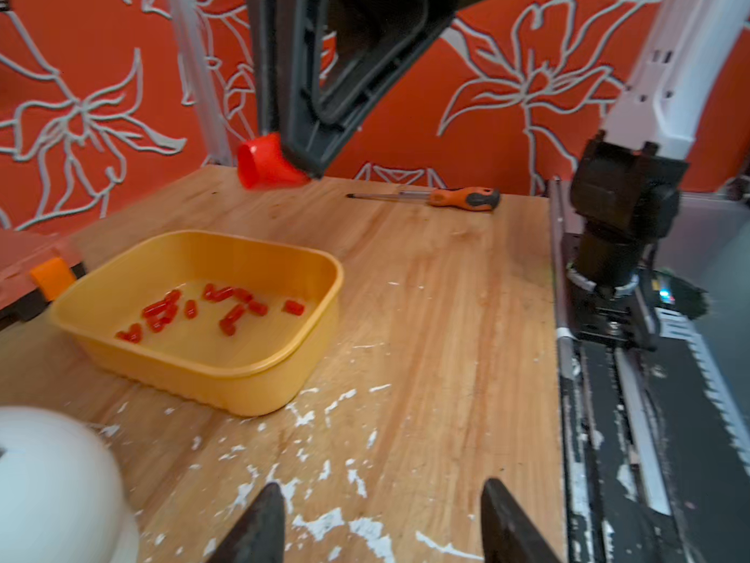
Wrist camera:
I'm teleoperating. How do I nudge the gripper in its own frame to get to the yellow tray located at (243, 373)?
0.093 metres left, then 0.072 metres down, then 0.138 metres forward
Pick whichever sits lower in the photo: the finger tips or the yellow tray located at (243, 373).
the finger tips
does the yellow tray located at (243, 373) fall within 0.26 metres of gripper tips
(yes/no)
yes
